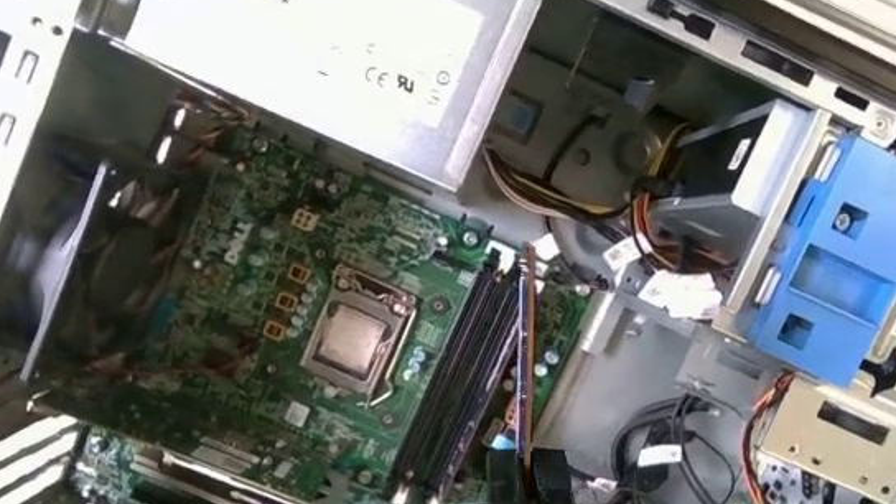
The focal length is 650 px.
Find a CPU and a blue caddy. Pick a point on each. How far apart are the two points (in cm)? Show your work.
CPU: pixel (351, 340), depth ≈ 38.0 cm
Blue caddy: pixel (845, 251), depth ≈ 22.8 cm
Offset in the image plane ≈ 20.7 cm
Depth offset = 38.0 - 22.8 = 15.2 cm
Total distance = sqrt(offset in the image plane^2 + depth offset^2) = sqrt(20.7^2 + 15.2^2) = 25.7 cm
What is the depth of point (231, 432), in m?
0.358
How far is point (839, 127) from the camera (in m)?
0.232
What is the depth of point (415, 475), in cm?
38.6
